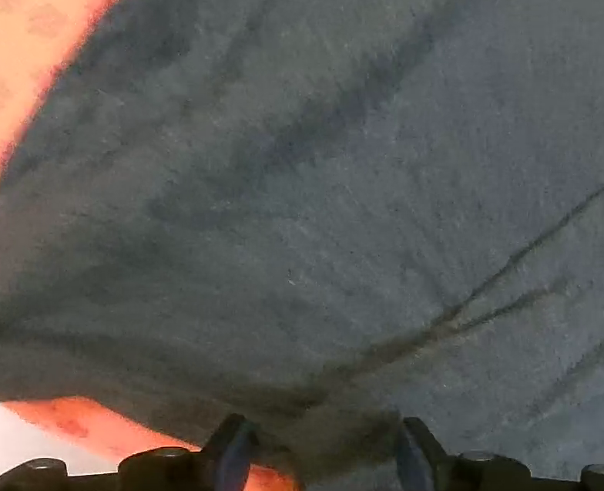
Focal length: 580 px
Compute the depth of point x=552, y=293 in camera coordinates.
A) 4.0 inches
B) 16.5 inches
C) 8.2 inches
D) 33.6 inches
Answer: C) 8.2 inches
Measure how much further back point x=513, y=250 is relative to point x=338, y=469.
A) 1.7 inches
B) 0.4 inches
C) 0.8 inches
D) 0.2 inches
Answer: A) 1.7 inches
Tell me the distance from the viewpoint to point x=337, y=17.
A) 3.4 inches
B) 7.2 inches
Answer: B) 7.2 inches
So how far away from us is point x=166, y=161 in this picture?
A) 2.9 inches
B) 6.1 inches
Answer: B) 6.1 inches
